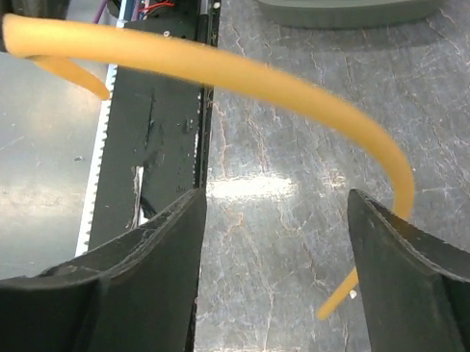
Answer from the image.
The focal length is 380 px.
Prompt: Would the tube at 31,38 appear on the left or right if this photo were shown mirrored?
A: left
B: right
Response: B

Prompt: After a horizontal flip (left swapped with right), which half of the image would the tube at 31,38 be in, left or right?
A: right
B: left
Response: A

